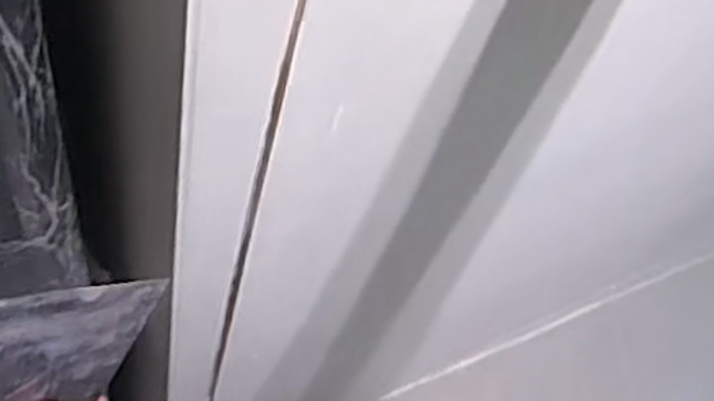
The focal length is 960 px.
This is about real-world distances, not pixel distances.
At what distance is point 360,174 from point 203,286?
14.1 cm

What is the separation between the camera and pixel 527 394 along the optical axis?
1797 millimetres

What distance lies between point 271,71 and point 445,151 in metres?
0.248

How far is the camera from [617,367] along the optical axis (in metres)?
1.840

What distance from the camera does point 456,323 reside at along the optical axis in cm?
175.5

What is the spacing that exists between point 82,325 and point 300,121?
181mm

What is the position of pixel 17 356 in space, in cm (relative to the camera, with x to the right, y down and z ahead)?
(-12.4, 5.7, 33.4)

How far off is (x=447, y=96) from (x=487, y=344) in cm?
127.5

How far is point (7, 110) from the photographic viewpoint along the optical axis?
1.428ft

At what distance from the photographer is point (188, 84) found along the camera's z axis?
0.405 m

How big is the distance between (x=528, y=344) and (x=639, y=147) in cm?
40.3

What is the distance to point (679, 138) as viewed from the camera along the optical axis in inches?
73.70

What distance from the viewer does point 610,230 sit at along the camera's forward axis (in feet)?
6.185

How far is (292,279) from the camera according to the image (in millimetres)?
760

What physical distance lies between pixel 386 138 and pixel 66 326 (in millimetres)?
279

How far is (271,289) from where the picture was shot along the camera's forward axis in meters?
0.756

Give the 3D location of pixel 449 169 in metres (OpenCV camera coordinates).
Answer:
(0.062, -0.022, 0.714)

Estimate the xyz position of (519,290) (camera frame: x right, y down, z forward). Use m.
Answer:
(0.282, 0.165, 1.839)
